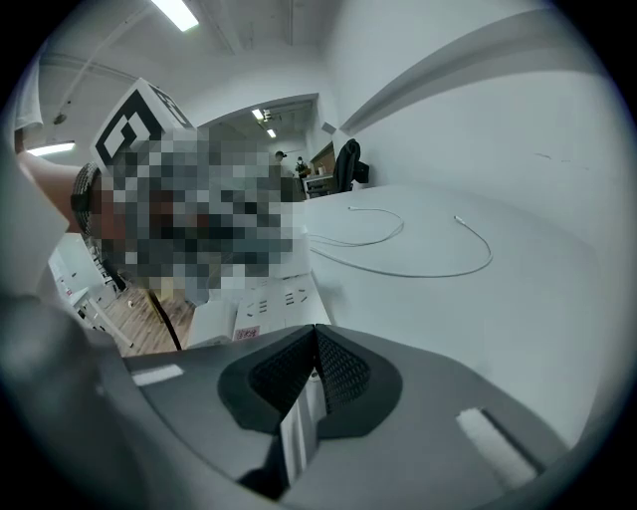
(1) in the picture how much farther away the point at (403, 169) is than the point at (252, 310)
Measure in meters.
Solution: 1.016
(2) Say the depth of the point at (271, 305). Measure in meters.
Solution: 0.151
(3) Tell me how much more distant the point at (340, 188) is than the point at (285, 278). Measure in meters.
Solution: 1.399
